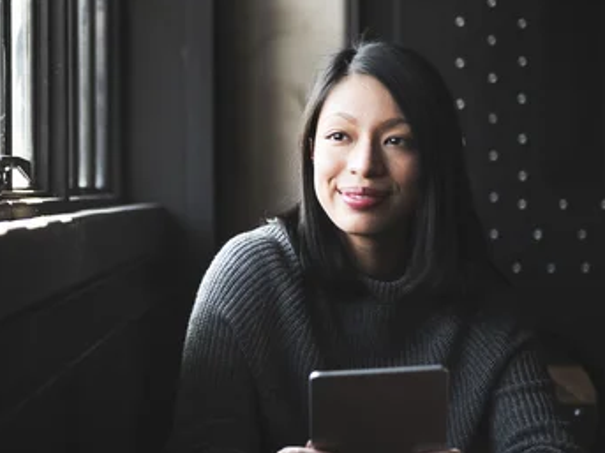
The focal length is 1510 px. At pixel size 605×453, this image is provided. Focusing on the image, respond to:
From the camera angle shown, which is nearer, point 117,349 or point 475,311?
point 475,311

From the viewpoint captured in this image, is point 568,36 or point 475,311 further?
point 568,36

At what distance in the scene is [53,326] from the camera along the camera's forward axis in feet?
6.64

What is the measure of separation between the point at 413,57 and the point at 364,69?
0.30 ft

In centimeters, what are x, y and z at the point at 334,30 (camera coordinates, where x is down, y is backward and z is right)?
(-55, -428, 9)

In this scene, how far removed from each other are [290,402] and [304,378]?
45mm

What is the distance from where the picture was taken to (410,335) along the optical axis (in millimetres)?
2297

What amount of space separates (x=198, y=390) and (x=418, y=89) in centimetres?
60

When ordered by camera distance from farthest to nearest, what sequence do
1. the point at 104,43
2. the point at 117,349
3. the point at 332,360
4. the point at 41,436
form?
the point at 104,43
the point at 117,349
the point at 332,360
the point at 41,436

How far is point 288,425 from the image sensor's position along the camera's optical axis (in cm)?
227

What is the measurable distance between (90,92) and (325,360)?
1626mm

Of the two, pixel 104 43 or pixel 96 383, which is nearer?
pixel 96 383

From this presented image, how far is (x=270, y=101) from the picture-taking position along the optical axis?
4271 mm

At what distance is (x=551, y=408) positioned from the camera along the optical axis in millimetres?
2224

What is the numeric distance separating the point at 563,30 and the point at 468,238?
2097 mm

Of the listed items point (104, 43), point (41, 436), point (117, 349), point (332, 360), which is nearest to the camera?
point (41, 436)

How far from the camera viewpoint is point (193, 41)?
13.6 ft

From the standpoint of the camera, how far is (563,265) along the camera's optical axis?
4.36 m

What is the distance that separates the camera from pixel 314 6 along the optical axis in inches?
169

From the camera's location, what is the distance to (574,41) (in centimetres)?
436

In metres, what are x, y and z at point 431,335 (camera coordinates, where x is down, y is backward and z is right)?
(0.17, -2.30, 0.19)

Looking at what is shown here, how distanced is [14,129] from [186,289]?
161 cm

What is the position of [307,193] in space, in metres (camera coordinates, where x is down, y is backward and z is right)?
(-0.05, -2.38, 0.01)
